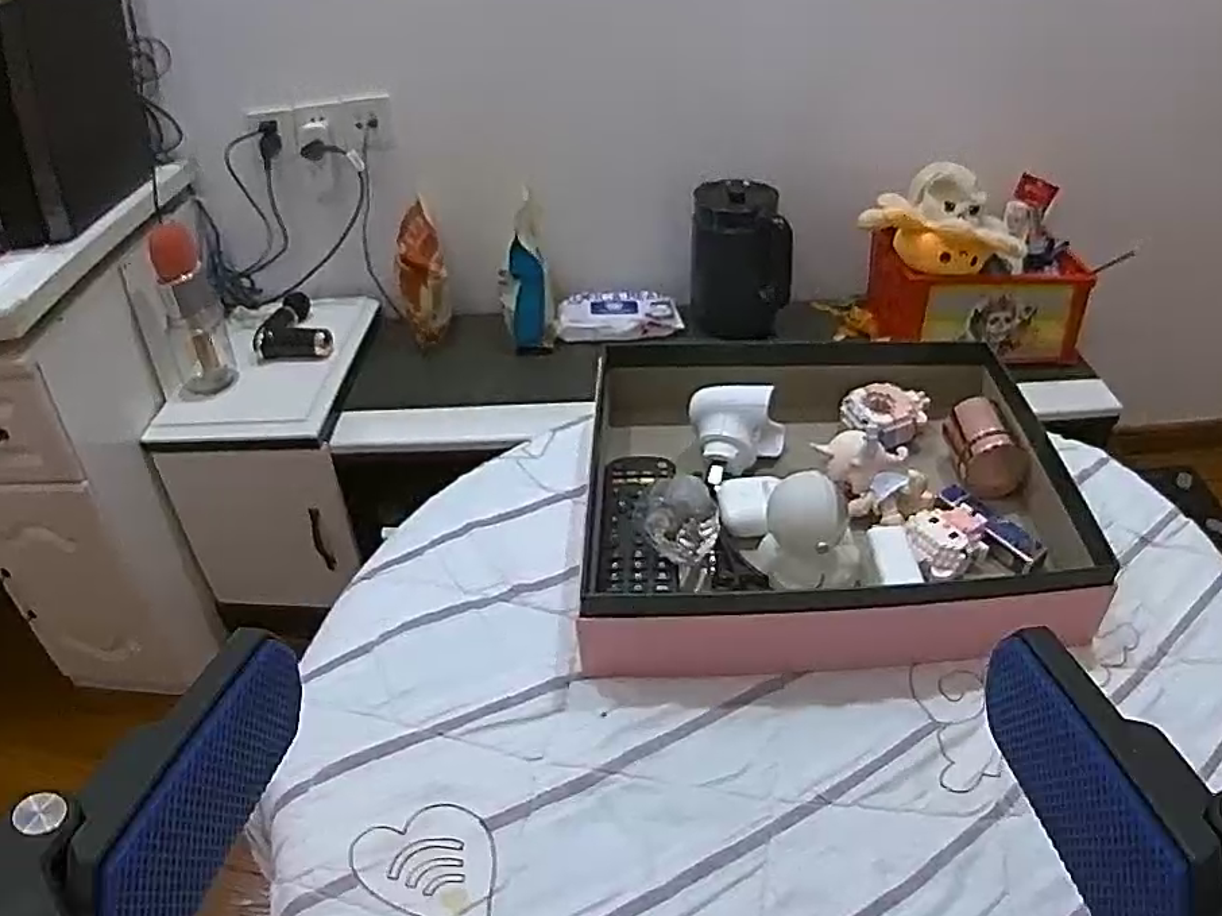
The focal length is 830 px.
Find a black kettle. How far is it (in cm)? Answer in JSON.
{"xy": [738, 258], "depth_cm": 121.0}
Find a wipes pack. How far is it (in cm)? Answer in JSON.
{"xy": [619, 315], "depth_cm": 131.4}
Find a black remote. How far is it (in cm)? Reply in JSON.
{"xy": [626, 521], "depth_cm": 47.9}
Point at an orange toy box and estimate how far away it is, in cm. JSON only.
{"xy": [981, 305], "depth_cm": 116.3}
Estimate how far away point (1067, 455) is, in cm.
53.8
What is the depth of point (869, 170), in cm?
129.6
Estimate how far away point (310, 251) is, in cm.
131.8
